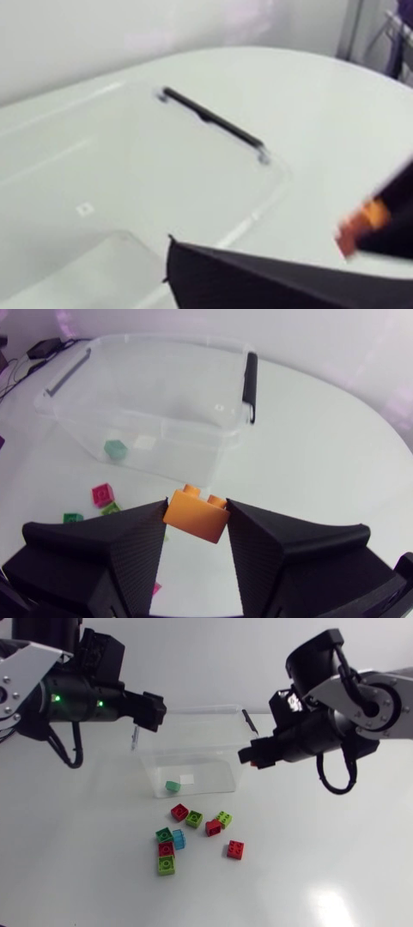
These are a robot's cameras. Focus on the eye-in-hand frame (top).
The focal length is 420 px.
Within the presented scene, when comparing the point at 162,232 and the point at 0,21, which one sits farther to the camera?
the point at 0,21

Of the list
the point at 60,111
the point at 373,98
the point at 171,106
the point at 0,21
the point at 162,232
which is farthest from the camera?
the point at 373,98

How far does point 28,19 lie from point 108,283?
0.427m

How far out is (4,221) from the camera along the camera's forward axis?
0.326 meters

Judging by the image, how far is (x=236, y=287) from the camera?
0.081 m

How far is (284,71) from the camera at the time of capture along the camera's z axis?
866 millimetres

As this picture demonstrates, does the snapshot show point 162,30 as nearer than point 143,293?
No

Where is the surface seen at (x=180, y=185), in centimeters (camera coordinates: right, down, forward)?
(-2.5, 3.0, 40.9)

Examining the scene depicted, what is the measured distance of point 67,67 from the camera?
692 millimetres

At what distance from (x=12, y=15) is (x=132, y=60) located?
0.276 m

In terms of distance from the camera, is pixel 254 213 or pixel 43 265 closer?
pixel 254 213

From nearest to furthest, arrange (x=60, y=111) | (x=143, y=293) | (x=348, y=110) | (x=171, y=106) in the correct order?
(x=60, y=111) → (x=171, y=106) → (x=143, y=293) → (x=348, y=110)

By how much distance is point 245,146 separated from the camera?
0.338m

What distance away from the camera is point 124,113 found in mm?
391

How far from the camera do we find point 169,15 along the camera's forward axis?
80.6 cm

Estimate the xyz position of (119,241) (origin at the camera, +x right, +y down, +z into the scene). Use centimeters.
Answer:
(-9.5, 9.8, 45.9)

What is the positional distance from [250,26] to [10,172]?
32.80 inches

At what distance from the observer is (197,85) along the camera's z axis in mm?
760

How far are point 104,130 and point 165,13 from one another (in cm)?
48.8

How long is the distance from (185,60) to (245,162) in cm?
53.2

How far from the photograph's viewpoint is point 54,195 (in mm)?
362

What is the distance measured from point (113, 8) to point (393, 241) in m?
0.622

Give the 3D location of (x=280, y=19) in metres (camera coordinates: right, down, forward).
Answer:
(0.222, -0.356, 1.107)
